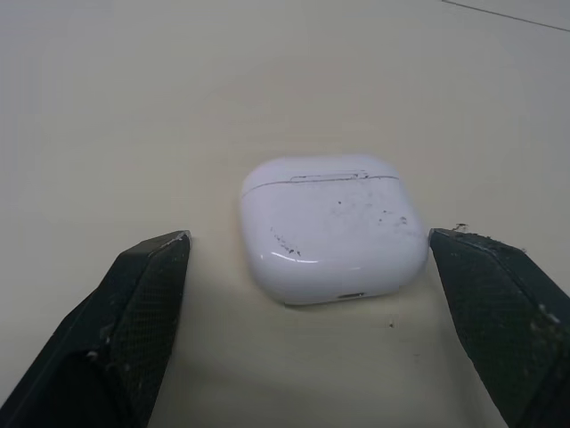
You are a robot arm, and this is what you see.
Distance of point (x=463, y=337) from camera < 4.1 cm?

No.

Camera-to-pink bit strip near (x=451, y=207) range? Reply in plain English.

There isn't a pink bit strip in this view.

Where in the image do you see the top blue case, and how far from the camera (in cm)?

The camera can't see the top blue case from here.

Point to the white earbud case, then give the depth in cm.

(x=330, y=227), 9.1 cm

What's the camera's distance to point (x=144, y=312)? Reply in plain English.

Approximately 6.7 cm.

